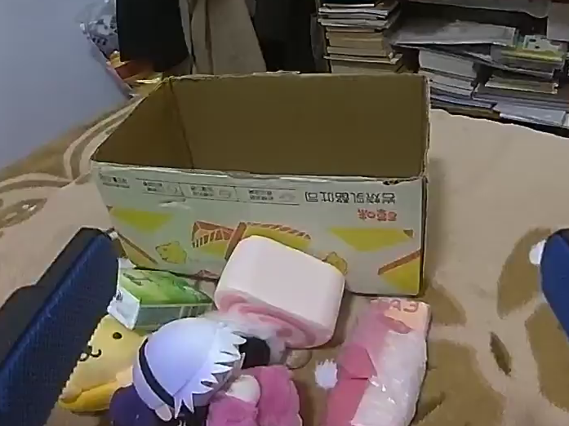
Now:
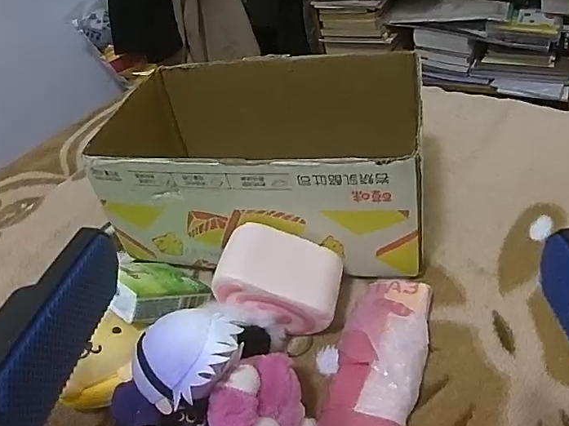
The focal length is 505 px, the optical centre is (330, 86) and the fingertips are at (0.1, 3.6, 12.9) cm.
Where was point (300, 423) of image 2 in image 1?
out of view
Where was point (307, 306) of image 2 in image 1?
[308, 320]
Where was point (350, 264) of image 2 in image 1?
[352, 281]
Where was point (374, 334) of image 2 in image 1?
[374, 350]
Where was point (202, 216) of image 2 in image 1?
[207, 227]
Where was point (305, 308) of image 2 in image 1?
[307, 322]
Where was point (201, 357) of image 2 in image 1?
[204, 365]
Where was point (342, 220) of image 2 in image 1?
[346, 237]
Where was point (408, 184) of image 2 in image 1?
[414, 204]
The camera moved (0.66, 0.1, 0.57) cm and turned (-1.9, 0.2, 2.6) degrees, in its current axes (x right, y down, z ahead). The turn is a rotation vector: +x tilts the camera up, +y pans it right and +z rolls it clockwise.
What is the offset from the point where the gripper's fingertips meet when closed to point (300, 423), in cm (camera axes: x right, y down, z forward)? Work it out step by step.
In image 1: out of view, so can't triangulate
Estimated depth: about 24.4 cm
Right of the camera: about -1.7 cm
Down from the camera: about 19.5 cm
From the fingertips = (right, down, depth) - fingertips = (-1.7, 19.5, 24.4) - (0.1, 3.6, 12.9) = (-1.8, 15.9, 11.5) cm
Would the fingertips close on that exact spot? no
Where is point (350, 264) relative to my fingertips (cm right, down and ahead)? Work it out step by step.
In image 1: (352, 281)
Lens distortion: small
With the camera's turn undone = (352, 281) rotated by (1.9, -0.2, -2.6) degrees = (358, 261)
Parallax in x = 358 - 350 = 8 px, too small to triangulate
Estimated depth: about 34.8 cm
Right of the camera: about 1.5 cm
Down from the camera: about 12.8 cm
From the fingertips = (right, down, depth) - fingertips = (1.5, 12.8, 34.8) - (0.1, 3.6, 12.9) = (1.4, 9.2, 21.9) cm
Would the fingertips close on that exact spot? no
